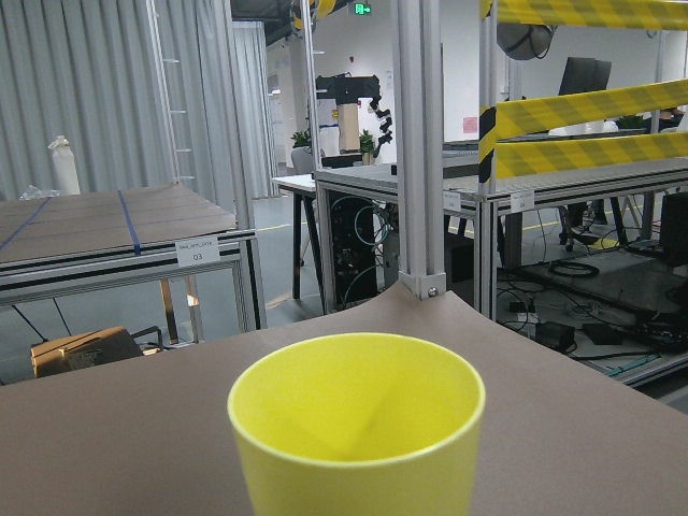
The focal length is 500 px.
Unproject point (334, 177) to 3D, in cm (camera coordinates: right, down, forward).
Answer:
(-3.8, -34.3, 208.2)

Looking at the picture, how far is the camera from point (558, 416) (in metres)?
0.297

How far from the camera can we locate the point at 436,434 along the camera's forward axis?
18.2 centimetres

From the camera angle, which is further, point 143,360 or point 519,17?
point 519,17

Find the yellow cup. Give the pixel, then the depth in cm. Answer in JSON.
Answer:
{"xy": [357, 430], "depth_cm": 19.9}

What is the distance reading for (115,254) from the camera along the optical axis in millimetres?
921

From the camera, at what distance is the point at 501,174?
4.229ft

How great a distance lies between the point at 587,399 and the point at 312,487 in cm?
24.8

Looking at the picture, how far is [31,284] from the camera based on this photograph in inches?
34.26

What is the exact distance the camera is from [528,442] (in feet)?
0.904

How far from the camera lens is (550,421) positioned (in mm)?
293

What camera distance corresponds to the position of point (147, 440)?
0.301 meters

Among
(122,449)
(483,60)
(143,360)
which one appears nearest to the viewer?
(122,449)

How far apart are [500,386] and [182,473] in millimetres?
206

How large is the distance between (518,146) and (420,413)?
1.236m

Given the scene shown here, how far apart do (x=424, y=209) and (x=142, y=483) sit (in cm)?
32.0

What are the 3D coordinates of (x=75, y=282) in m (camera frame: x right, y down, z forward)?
(-0.480, 0.040, 0.892)

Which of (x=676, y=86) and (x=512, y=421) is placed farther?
(x=676, y=86)
